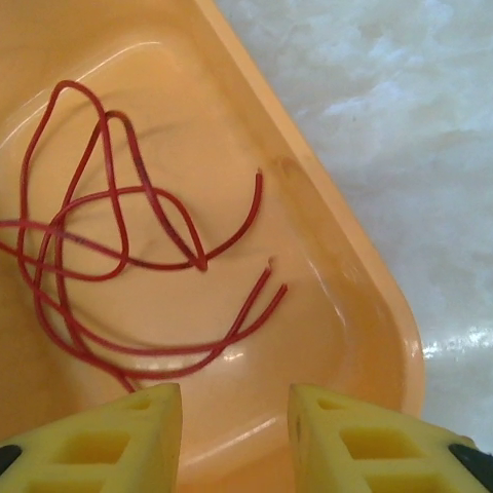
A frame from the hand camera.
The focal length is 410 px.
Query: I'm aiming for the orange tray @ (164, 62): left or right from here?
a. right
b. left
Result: b
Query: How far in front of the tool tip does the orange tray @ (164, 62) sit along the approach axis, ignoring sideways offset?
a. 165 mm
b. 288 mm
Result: a
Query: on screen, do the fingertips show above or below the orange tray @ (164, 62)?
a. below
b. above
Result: a
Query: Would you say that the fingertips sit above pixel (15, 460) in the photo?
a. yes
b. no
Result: a
